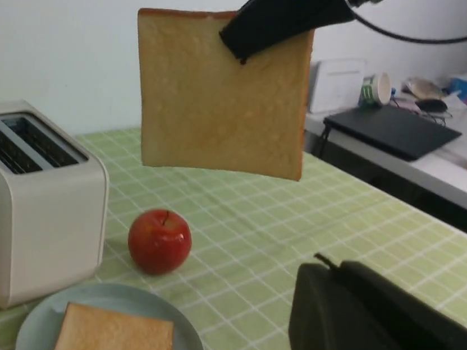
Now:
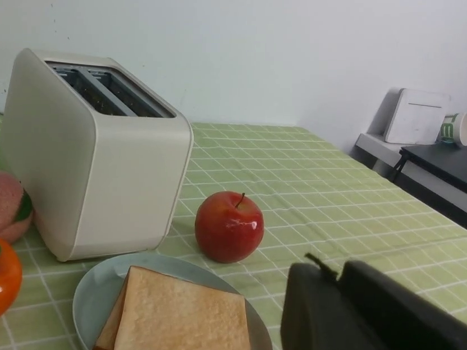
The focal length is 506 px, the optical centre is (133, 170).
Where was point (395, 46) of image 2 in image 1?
hidden
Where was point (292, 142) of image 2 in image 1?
hidden
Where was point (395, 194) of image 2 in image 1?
[319, 169]
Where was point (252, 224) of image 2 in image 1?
[179, 237]
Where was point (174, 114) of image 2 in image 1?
[87, 156]
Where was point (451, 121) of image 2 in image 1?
[370, 83]
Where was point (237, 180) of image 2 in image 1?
[169, 185]
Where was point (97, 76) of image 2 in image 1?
[12, 123]
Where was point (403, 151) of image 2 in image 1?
[326, 121]
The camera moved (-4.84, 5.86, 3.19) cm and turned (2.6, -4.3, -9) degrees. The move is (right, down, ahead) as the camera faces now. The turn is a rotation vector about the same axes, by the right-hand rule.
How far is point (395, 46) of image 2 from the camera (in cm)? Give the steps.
In image 1: hidden, so can't triangulate
Depth by eye ~ 110.8 cm
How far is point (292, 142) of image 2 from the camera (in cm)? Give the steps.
In image 1: hidden, so can't triangulate
Depth by eye ~ 104.8 cm
